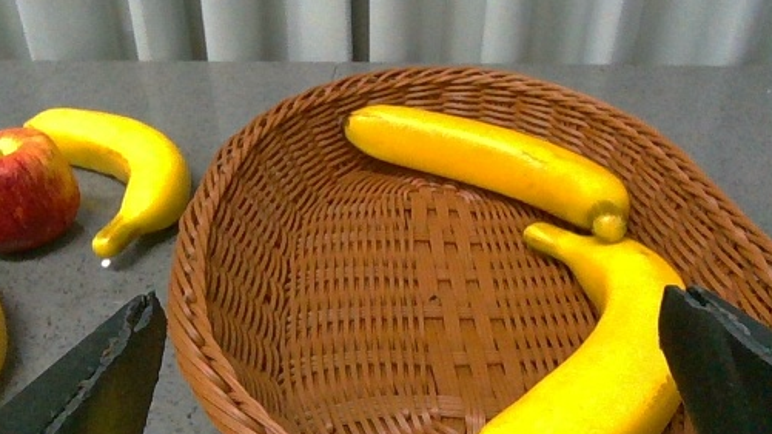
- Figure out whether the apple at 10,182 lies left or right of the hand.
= left
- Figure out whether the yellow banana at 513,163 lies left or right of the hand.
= right
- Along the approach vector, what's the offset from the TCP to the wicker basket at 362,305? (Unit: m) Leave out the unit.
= 0.161
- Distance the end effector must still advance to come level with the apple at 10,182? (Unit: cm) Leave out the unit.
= 21.9
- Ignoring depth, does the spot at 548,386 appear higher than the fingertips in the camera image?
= no
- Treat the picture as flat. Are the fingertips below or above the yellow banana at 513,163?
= below
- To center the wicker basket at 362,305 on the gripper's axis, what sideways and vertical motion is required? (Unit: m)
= right by 0.001, down by 0.149
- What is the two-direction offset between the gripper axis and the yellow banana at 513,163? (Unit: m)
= right by 0.094, down by 0.114
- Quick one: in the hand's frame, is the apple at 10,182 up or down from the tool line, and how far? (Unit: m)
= down by 0.111
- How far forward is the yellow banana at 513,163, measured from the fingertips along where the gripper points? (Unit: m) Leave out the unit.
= 0.247
